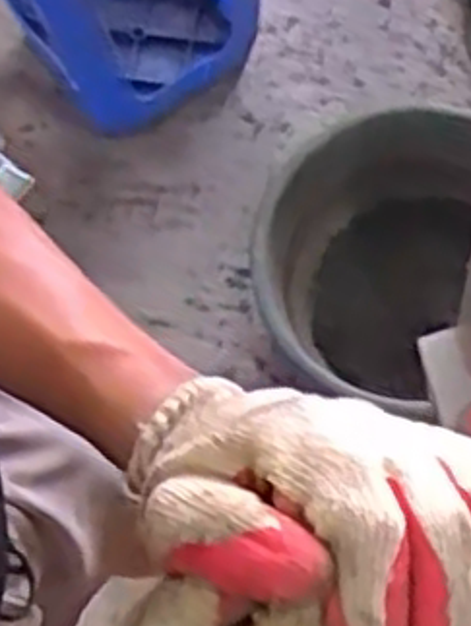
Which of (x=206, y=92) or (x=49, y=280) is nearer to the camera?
(x=49, y=280)

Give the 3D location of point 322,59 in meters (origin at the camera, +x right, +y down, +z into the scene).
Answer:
(0.123, -0.352, 1.695)

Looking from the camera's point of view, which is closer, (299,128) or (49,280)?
(49,280)

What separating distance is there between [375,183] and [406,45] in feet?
0.849

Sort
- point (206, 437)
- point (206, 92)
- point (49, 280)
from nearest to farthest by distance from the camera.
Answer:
1. point (206, 437)
2. point (49, 280)
3. point (206, 92)

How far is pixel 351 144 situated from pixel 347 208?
8.2 centimetres

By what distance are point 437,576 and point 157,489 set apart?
9.4 cm

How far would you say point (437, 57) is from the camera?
1675 mm

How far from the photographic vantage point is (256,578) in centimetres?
34.6

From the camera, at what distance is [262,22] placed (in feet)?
5.686

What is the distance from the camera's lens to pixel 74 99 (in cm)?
168.9

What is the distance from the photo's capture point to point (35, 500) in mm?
734

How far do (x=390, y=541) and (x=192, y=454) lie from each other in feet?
0.252

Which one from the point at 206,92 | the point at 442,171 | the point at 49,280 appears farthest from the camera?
the point at 206,92

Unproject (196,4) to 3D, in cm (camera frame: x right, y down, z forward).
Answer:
(-5.1, -42.4, 170.3)

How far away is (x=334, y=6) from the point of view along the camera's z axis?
1.729 m

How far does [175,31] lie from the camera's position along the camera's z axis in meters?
1.682

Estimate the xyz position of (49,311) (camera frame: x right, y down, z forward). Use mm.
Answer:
(-68, 0, 454)

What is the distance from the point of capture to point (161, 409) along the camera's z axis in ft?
1.440

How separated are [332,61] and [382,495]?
140.1 cm

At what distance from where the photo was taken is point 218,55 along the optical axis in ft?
5.455

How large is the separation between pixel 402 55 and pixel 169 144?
1.134 feet

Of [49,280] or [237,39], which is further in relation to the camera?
[237,39]
